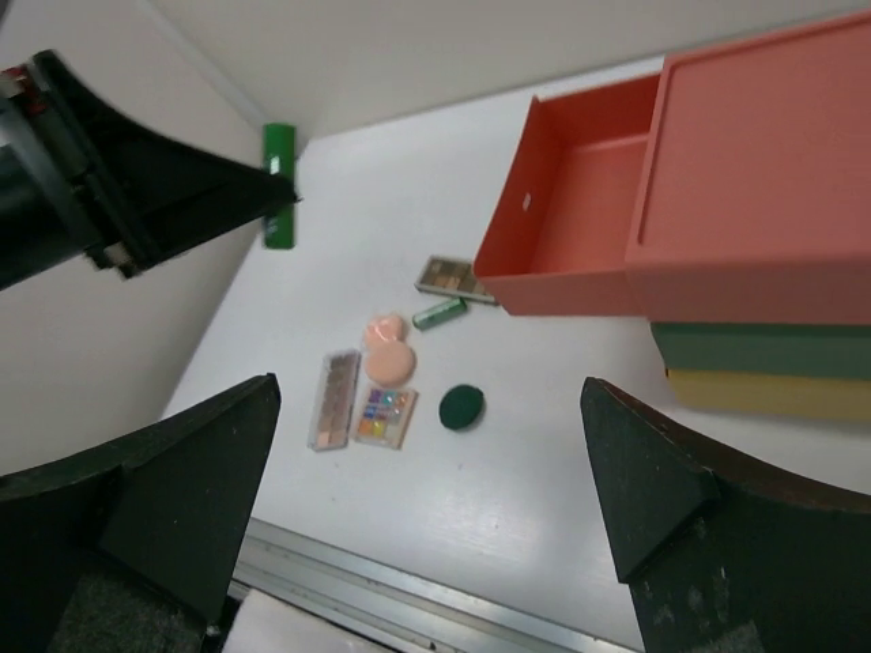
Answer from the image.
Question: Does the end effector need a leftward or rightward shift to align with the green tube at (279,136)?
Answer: left

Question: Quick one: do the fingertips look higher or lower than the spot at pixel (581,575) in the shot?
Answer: higher

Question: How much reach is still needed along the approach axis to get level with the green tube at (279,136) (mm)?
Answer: 184

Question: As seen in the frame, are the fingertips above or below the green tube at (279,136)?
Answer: below

